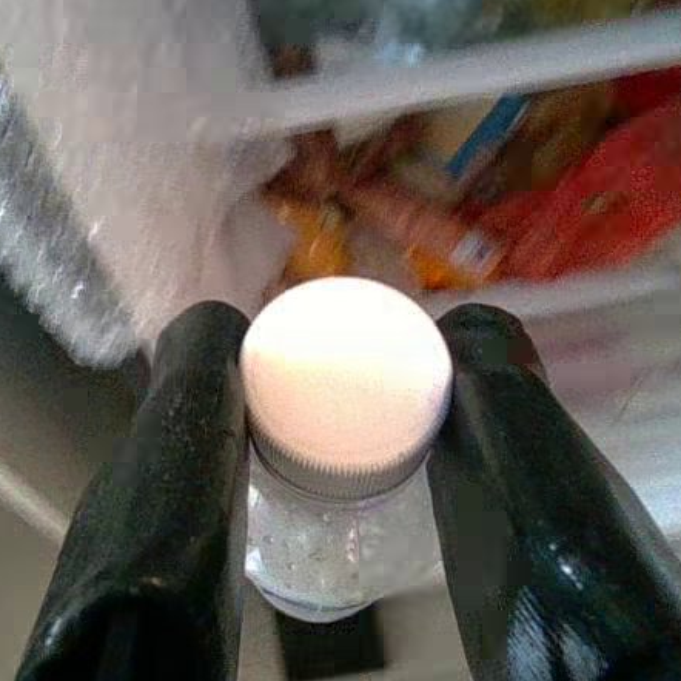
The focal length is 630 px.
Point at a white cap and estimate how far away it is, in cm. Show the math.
Position in the image: (344, 359)
Edge pixels: (345, 278), (345, 498)
Span in the image = 498 - 278 = 220 px
True span: about 3.0 cm
Depth = focal length * true span / span in the image = 630 * 3.0 / 220 = 8.6 cm
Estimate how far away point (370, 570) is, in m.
0.112
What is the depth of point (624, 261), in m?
0.488
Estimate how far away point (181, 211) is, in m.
0.264
